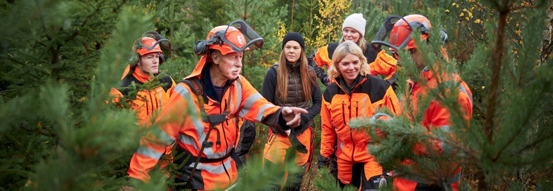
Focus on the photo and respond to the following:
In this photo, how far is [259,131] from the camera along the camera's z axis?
962 cm

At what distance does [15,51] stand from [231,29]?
1758 millimetres

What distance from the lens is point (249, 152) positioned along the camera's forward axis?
9039 millimetres

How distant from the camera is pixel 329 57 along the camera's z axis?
6.96 metres

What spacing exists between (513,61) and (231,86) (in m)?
2.34

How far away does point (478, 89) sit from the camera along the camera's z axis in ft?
16.1

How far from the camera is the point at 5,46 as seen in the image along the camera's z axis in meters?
2.38

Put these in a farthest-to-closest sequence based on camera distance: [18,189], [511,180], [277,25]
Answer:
[277,25]
[511,180]
[18,189]

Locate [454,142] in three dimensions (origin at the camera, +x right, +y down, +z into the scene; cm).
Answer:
(85, 22, 207)

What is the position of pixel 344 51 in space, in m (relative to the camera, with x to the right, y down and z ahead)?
(0.76, -0.49, 4.81)

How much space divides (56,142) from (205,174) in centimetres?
142

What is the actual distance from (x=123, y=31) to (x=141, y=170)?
1.90 meters

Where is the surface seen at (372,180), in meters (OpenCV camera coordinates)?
(1.01, 0.90, 4.56)

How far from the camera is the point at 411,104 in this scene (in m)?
2.36

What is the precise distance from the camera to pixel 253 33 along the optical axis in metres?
3.99

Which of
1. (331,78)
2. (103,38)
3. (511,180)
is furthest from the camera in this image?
(331,78)

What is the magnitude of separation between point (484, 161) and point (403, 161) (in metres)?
0.52

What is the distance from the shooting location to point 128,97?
3117 millimetres

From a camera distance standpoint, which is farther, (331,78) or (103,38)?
(331,78)

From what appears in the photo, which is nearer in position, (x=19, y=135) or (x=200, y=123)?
(x=19, y=135)

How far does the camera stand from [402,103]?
7.80ft

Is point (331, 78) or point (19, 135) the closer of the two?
point (19, 135)

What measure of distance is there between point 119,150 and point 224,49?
2.12 meters
